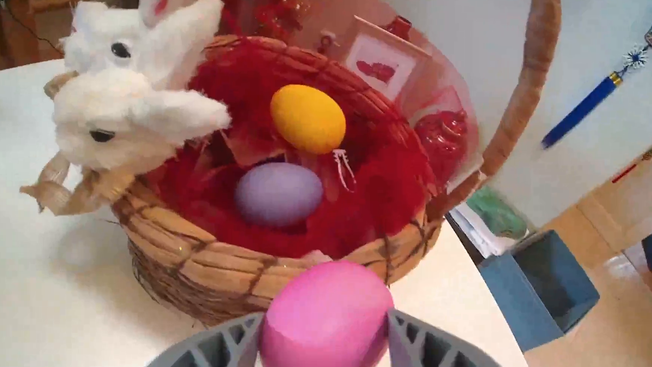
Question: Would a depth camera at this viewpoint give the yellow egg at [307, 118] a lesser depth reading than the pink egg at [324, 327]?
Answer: no

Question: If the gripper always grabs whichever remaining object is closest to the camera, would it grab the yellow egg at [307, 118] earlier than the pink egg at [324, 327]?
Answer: no

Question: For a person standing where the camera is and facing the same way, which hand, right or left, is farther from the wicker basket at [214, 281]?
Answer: right

